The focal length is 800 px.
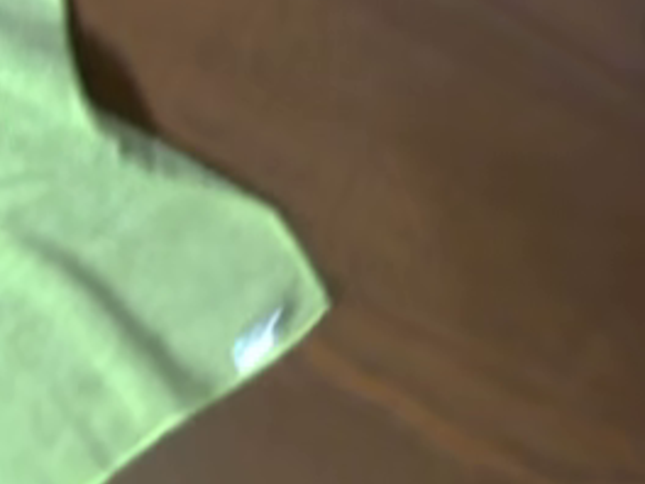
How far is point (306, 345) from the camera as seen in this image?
0.404 metres

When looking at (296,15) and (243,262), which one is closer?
(243,262)

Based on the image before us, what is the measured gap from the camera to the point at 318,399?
0.401 metres

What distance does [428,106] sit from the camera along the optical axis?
438mm

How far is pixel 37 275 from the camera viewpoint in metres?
0.378

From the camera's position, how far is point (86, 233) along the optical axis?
38.7 cm

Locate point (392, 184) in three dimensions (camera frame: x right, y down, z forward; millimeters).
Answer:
(33, -29, 427)

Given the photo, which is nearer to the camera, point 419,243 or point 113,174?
point 113,174

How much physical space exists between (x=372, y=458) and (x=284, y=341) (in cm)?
7.2

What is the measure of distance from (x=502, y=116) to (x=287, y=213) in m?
0.125

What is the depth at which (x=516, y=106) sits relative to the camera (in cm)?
44.8

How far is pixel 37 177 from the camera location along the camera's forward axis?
15.18 inches

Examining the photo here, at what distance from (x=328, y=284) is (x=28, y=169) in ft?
0.537

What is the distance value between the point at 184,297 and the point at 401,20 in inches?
7.36

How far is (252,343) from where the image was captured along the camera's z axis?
1.301ft

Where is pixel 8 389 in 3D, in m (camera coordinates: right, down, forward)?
(-0.153, 0.073, 0.366)

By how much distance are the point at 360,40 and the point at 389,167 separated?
0.229 feet

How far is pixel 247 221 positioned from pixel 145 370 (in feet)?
0.299

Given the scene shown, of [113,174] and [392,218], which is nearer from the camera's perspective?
[113,174]

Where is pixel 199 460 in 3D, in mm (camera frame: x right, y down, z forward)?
(-61, 108, 383)

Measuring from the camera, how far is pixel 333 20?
434mm
